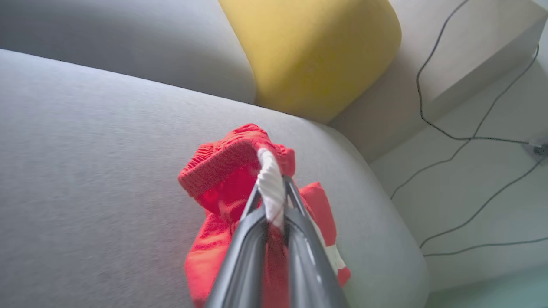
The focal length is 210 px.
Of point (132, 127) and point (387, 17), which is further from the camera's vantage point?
point (387, 17)

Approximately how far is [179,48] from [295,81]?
11.73 inches

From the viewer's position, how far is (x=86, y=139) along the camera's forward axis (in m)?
0.20

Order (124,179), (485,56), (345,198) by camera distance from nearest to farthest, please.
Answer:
(124,179) < (345,198) < (485,56)

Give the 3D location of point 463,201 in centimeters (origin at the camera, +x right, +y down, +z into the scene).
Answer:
(56.5, 14.3, 60.8)

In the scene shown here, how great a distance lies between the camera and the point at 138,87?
0.29m

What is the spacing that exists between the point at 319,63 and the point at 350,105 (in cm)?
26.3

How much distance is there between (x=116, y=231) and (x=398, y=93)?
29.63 inches

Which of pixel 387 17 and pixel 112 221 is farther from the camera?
pixel 387 17

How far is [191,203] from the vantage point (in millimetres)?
220

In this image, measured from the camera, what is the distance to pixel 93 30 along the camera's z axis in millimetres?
349

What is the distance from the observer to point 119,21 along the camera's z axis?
37.7 cm

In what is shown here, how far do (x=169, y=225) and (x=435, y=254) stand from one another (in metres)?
0.80

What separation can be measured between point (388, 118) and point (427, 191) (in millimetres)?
273

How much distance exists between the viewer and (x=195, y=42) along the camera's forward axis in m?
0.49

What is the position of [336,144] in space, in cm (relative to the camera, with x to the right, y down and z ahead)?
(17.3, -2.6, 58.9)

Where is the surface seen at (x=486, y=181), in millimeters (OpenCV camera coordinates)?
(602, 78, 573)

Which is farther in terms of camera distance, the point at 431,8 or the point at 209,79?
the point at 431,8

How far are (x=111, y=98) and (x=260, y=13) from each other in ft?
1.85

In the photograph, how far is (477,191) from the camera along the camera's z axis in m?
0.59

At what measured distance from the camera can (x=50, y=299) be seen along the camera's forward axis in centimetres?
12.2

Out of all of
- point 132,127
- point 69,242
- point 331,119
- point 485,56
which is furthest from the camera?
point 331,119

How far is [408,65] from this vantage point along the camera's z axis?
63.7 centimetres
